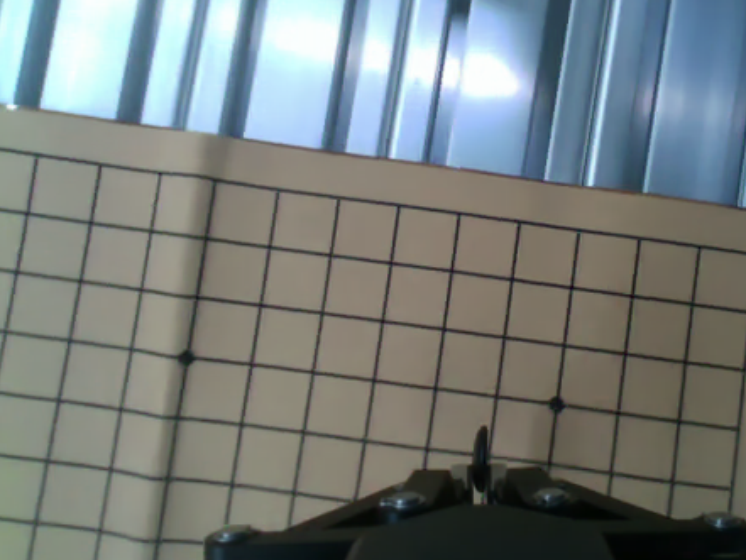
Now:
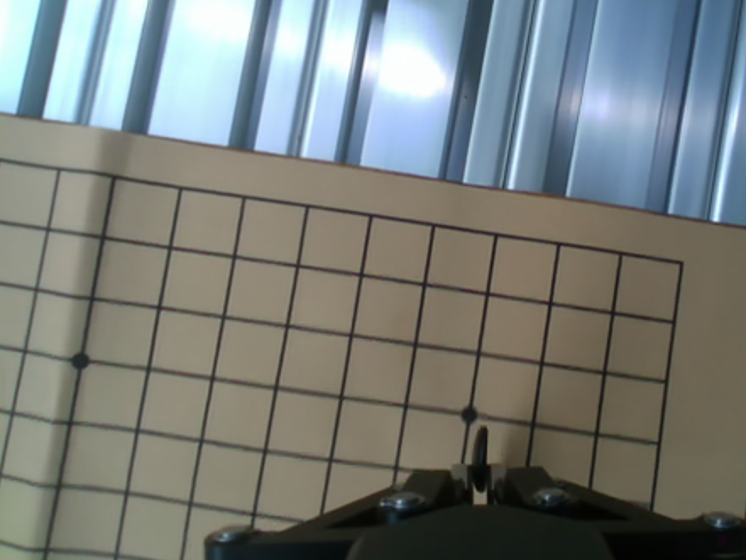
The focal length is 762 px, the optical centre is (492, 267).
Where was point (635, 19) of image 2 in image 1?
[706, 20]
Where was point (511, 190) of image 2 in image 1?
[591, 187]
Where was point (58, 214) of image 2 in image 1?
[161, 216]
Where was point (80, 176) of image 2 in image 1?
[181, 179]
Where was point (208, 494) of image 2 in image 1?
[311, 484]
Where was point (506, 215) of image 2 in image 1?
[587, 211]
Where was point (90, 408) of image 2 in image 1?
[196, 403]
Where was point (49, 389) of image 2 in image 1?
[157, 386]
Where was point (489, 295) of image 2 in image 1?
[573, 289]
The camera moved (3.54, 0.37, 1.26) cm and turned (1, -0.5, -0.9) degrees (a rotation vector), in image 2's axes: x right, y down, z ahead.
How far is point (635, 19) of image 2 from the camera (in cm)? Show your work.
In image 1: (706, 20)
Lens distortion: small
Without the rotation = (706, 20) rotated by (-1, 0.5, 0.9) degrees = (716, 37)
Parallax in x = 716 - 635 = 81 px
Pixels from centre = 716 - 492 = 224 px
Depth = (focal length * move right - pixels from centre * move ahead) / parallax = (762 * 3.54 - 224 * 1.26) / 81 = (2697.48 - 282.24) / 81 = 2415.24 / 81 = 29.8 cm
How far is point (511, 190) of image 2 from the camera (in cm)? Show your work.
In image 1: (591, 187)
Lens distortion: small
Without the rotation = (591, 187) rotated by (-1, 0.5, 0.9) degrees = (599, 202)
Parallax in x = 599 - 511 = 88 px
Pixels from centre = 599 - 492 = 107 px
Depth = (focal length * move right - pixels from centre * move ahead) / parallax = (762 * 3.54 - 107 * 1.26) / 88 = (2697.48 - 134.82) / 88 = 2562.66 / 88 = 29.1 cm
